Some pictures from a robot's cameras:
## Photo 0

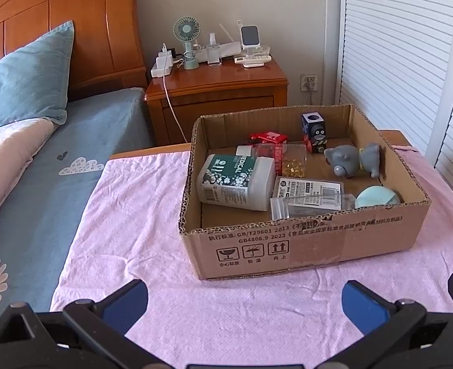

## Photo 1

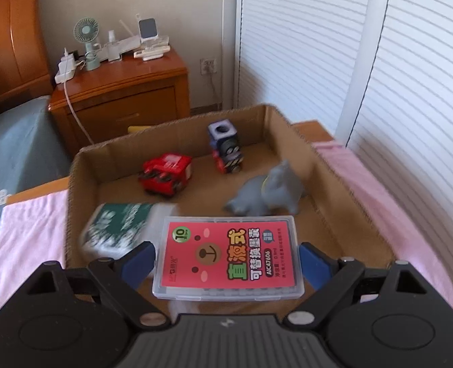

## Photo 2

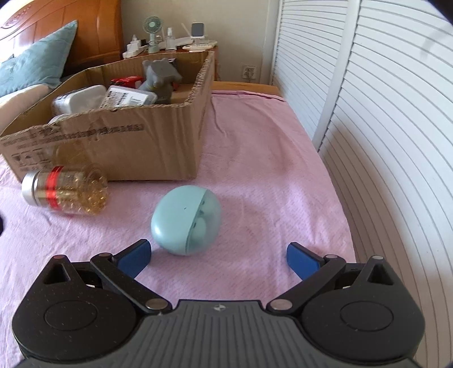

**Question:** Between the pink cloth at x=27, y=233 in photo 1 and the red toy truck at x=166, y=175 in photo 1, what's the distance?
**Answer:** 0.214 metres

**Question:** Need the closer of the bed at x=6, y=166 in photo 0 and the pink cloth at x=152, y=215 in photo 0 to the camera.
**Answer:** the pink cloth

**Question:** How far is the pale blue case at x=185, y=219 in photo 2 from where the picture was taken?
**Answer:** 0.140 metres

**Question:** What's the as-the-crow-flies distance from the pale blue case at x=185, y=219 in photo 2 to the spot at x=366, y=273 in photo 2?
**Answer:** 0.111 metres

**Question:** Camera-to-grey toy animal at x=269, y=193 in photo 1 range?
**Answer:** 0.218 metres

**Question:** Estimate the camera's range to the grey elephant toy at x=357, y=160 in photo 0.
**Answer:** 0.353 metres

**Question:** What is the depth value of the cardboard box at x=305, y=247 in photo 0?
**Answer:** 0.274 metres

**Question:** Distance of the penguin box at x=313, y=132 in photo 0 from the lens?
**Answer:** 0.418 metres

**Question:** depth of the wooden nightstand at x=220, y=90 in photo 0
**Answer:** 0.932 metres

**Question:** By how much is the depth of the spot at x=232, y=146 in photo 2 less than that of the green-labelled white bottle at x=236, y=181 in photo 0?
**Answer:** 0.101 metres

